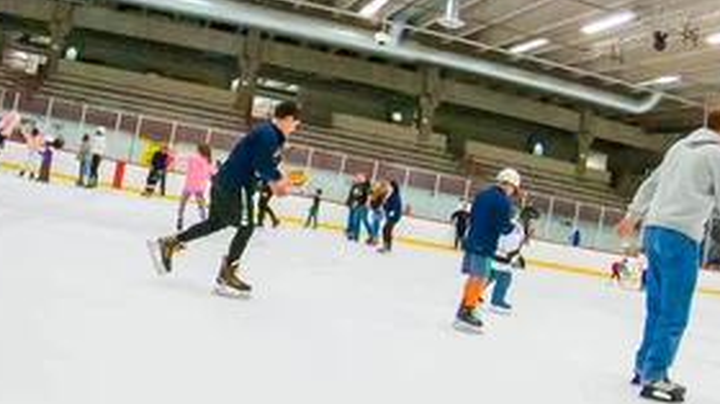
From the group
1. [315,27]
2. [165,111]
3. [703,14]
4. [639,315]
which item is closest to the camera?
[639,315]

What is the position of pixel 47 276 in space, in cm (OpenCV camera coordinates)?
(-165, 40, 390)

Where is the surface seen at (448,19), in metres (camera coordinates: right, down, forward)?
(1.83, -3.98, 17.37)

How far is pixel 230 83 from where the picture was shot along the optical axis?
27741 mm

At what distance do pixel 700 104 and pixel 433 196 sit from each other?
11.6 m

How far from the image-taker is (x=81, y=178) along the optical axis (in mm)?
14927

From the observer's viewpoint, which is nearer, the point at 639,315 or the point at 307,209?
the point at 639,315

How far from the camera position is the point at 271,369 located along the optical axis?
2.99 meters

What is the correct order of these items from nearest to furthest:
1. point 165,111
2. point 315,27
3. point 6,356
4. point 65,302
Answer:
point 6,356, point 65,302, point 315,27, point 165,111

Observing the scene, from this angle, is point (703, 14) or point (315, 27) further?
point (315, 27)

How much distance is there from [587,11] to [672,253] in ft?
52.3

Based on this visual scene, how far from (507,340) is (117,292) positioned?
7.96 ft

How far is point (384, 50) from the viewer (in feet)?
69.1

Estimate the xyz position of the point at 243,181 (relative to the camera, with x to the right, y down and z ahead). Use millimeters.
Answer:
(-769, -134, 4998)

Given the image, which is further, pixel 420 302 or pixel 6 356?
pixel 420 302

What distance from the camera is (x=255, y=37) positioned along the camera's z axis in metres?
25.5

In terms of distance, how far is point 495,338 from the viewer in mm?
5067

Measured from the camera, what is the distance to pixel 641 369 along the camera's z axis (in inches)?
159

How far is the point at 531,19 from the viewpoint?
2009 centimetres

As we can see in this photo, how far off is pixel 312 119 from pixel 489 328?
22658 millimetres

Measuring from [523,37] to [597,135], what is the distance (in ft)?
36.8

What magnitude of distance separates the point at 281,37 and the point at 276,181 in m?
23.1

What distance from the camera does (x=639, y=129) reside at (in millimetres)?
32675
